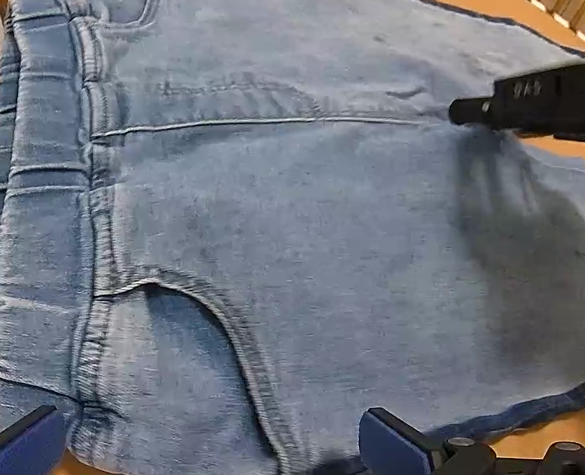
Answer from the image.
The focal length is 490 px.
> Find the depth of the spot at 208,319. Roughly is fine.
about 179 mm
> How far off is the spot at 133,370 from whoever took this picture? Roughly is fine.
about 154 mm
> Please report the distance between the lens and the spot at 87,77. Roughly is fine.
about 225 mm
> The spot at 76,334 closer than 70 mm to the lens? Reply YES or NO.
NO
> Which is the more distant of the spot at 344,126 and the spot at 131,135?
the spot at 344,126
